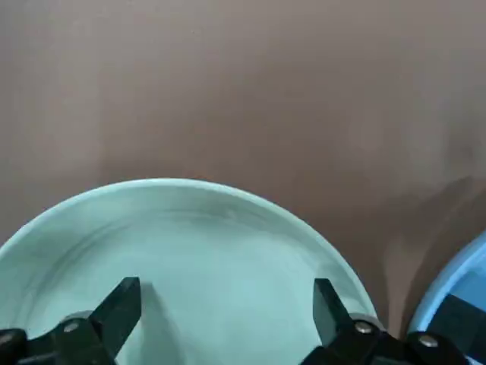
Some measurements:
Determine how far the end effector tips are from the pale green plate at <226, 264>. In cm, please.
1.3 centimeters.

